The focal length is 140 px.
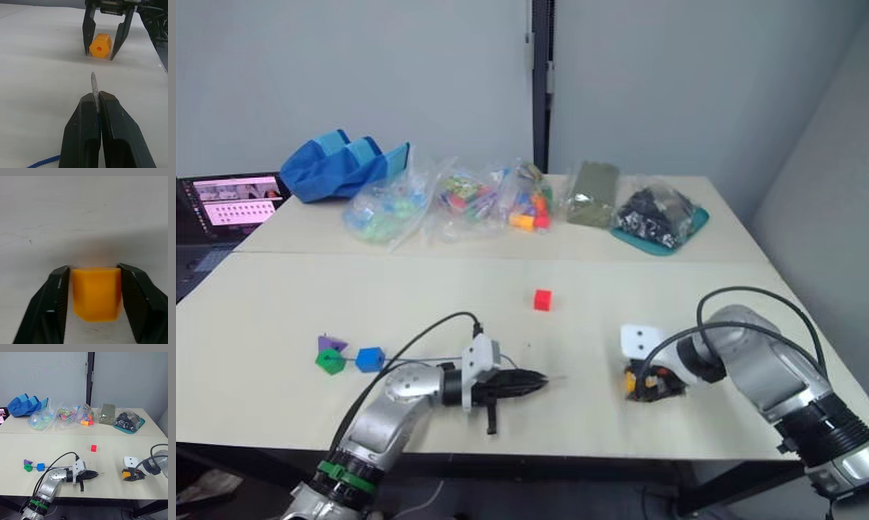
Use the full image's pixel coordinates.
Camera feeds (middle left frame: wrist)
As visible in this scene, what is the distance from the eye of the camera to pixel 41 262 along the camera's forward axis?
96mm

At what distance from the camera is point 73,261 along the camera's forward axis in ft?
0.317

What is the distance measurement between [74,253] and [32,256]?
30 millimetres

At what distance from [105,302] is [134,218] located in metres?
0.061

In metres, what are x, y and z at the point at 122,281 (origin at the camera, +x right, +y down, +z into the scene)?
(0.024, 0.014, 0.086)

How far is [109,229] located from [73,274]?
4.1 centimetres

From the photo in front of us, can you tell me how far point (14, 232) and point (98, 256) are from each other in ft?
0.203

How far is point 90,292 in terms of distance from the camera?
3.14 inches

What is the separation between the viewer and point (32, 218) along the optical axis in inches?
3.76

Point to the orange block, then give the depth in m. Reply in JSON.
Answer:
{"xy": [96, 293], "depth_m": 0.080}

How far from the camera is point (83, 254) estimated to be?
9.7 centimetres

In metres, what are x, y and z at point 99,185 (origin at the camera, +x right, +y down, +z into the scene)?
(0.011, -0.052, 0.095)

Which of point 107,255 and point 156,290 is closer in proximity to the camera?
point 156,290

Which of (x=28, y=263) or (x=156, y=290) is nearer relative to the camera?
(x=156, y=290)

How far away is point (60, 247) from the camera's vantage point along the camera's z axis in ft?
0.316

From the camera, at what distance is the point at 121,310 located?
90 mm

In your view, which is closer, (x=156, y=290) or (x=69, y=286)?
(x=156, y=290)

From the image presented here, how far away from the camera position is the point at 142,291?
0.210 feet
